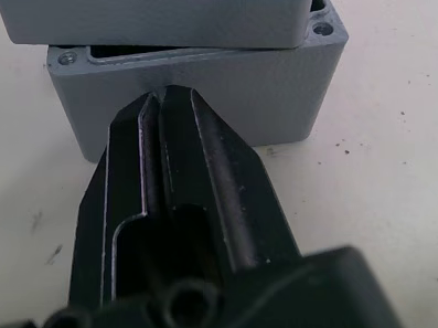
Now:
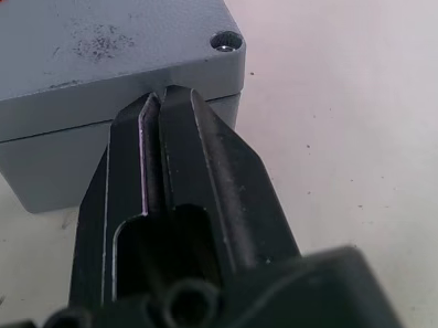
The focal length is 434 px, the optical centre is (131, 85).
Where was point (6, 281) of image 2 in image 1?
[62, 229]
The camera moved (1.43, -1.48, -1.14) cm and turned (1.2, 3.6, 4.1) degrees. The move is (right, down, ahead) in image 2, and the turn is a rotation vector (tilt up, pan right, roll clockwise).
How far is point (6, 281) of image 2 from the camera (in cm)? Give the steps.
Same point in image 1: (62, 229)
Lens distortion: small
Without the rotation = (62, 229) rotated by (-1.2, -3.6, -4.1) degrees = (44, 247)
Parallax in x = 44 - 6 = 38 px
Pixels from centre = 44 - 131 = -87 px
Depth = (focal length * move right - pixels from centre * move ahead) / parallax = (434 * 1.43 - (-87) * (-1.14)) / 38 = (620.62 - 99.18) / 38 = 521.44 / 38 = 13.7 cm
